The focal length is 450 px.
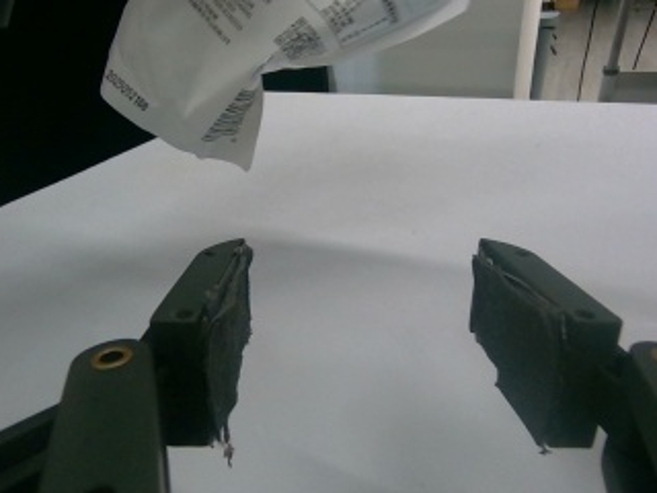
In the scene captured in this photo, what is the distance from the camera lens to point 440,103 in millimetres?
464

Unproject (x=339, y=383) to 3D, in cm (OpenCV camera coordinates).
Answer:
(0.4, 5.2, 16.9)

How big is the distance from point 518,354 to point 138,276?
0.689ft

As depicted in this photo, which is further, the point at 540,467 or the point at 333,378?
the point at 333,378

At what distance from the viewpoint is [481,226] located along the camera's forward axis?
10.00 inches

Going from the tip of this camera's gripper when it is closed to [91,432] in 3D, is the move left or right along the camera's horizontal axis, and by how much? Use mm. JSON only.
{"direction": "left", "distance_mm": 36}

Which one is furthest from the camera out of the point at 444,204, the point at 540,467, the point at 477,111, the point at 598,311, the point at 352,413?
the point at 477,111

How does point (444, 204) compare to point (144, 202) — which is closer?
point (444, 204)

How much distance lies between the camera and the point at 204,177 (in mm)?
348

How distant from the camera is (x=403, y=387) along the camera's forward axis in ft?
0.541

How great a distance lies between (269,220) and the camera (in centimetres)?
28.0

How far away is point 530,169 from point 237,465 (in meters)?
0.270

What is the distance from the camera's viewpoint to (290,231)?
26.8 centimetres

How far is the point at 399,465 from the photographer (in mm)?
140

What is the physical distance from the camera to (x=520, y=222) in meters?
0.253

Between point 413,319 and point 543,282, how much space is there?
0.380ft

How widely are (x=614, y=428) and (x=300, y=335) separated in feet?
0.449

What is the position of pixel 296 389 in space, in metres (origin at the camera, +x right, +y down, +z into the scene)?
(-0.012, 0.054, 0.168)

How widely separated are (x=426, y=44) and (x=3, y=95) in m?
1.319

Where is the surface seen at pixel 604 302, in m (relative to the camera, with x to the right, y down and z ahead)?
(0.119, 0.024, 0.193)

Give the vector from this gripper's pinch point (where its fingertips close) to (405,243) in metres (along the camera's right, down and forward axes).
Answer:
(0.035, -0.008, 0.133)

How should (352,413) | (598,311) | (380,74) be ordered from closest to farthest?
1. (598,311)
2. (352,413)
3. (380,74)

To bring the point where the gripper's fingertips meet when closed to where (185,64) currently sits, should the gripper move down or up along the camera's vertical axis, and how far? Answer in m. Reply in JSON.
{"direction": "up", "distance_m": 0.079}

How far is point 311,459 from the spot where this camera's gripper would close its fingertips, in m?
0.071

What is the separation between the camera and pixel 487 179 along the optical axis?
0.997ft

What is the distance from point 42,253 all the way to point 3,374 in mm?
104

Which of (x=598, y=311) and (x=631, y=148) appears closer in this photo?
(x=598, y=311)
